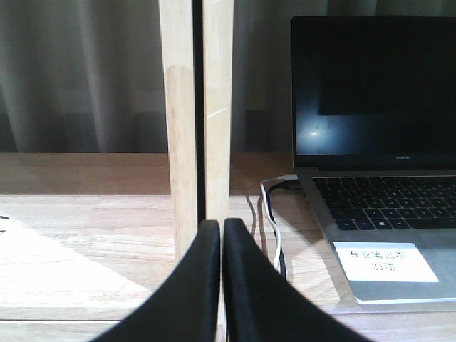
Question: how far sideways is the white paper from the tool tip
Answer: 13.5 cm to the right or so.

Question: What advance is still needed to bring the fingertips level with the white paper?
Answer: 15.5 cm along the approach axis.

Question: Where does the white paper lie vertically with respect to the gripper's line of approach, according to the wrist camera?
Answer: 13.2 cm down.

